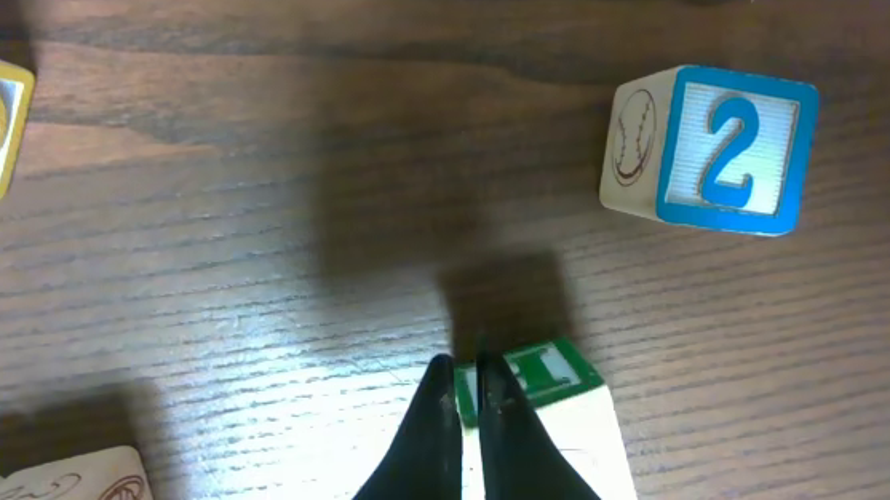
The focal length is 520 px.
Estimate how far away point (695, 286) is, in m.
0.132
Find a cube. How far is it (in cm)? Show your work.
Position in the image: (710, 125)
Edge pixels: (696, 225), (721, 69)
Apparent size = √((721 - 696)² + (225 - 69)²) = 158 px
True size ≈ 2.9 cm
Distance from the camera = focal length · true size / apparent size = 520 · 2.9 / 158 = 9.5 cm
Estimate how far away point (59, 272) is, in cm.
11.7
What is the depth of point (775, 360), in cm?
13.6
